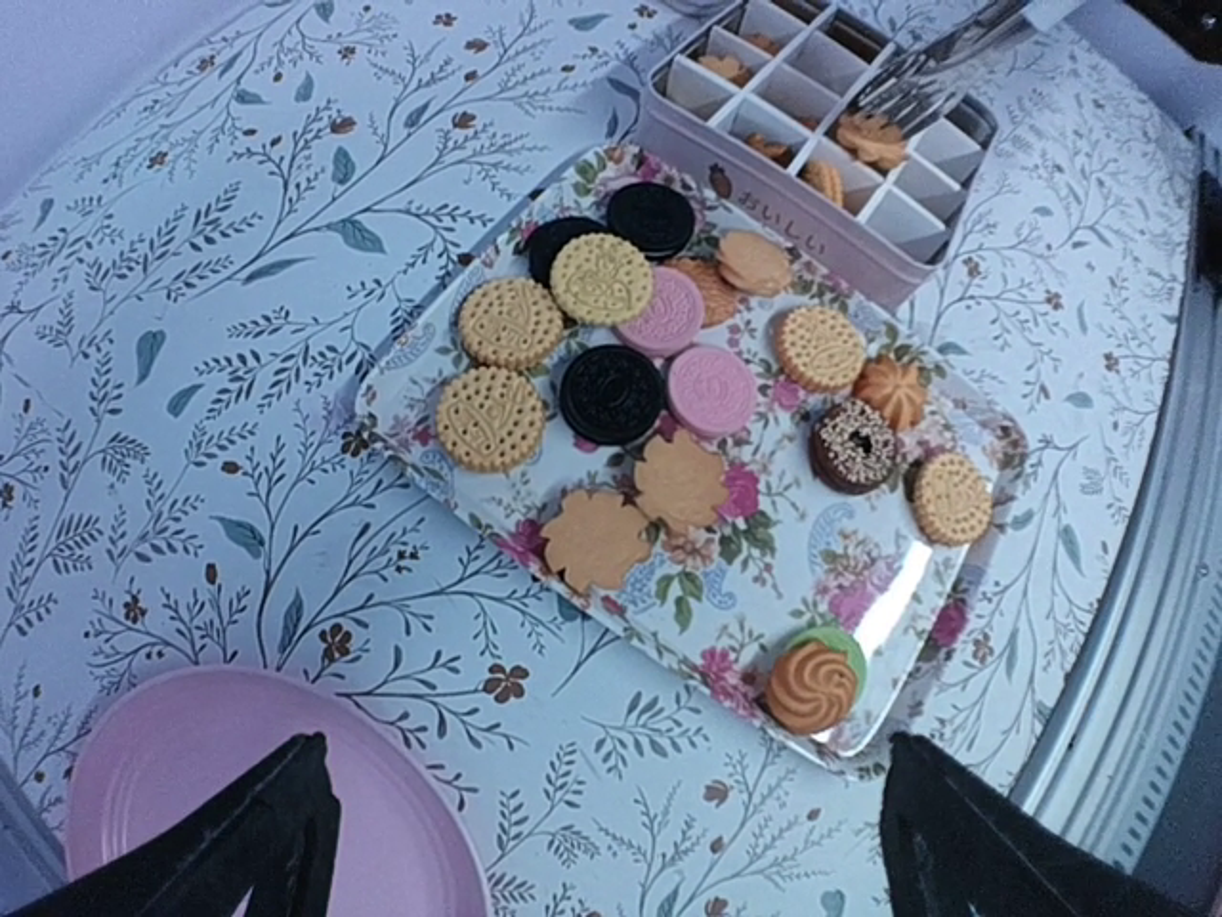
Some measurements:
Query: Relative to the camera, what is the 3D location of the tan flower-shaped cookie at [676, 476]? Give three values in centimeters along the axes x forward, y left, z up.
Result: (27.6, -3.0, -1.1)
